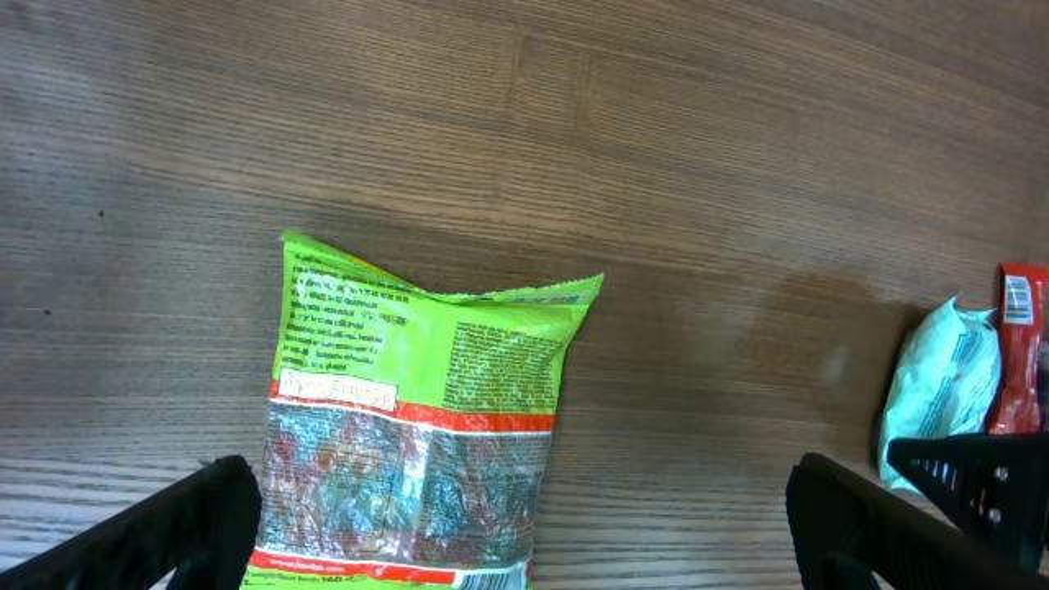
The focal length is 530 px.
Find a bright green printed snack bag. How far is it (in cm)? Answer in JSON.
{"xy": [417, 371], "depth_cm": 22.9}
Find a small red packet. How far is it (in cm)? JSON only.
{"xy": [1013, 418], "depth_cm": 36.1}
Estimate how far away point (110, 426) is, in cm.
22.3
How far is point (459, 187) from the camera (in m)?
0.258
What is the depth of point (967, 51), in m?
0.343
